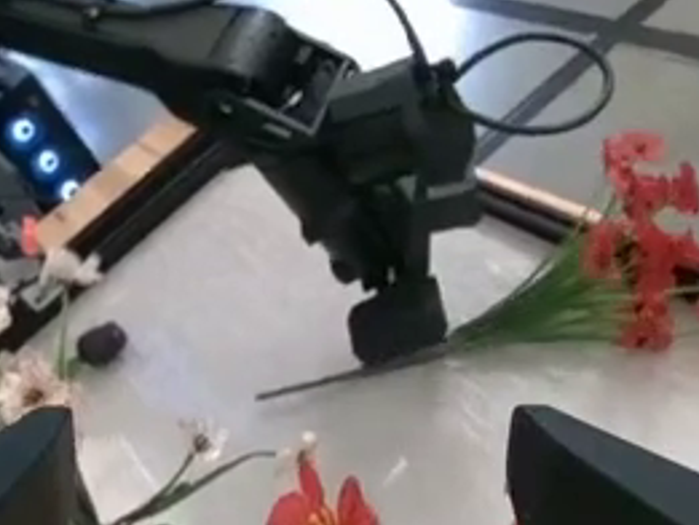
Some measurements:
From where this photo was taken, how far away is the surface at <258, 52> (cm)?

51.0

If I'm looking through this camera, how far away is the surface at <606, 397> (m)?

0.600

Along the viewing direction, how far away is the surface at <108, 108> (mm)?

2816

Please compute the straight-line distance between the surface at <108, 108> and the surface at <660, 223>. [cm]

244.8

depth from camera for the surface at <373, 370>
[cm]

68.1

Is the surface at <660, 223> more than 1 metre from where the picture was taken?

No.

